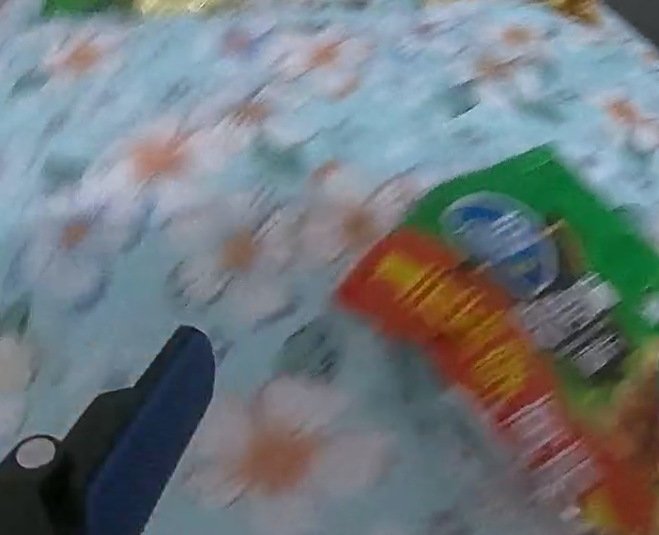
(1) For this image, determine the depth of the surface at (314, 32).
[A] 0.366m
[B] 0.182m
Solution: [A]
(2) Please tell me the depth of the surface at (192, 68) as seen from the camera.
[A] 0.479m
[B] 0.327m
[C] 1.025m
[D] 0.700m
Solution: [B]
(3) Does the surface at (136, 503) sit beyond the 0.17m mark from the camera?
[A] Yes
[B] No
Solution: [B]
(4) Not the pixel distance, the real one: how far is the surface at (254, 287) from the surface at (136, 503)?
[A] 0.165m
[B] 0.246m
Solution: [A]
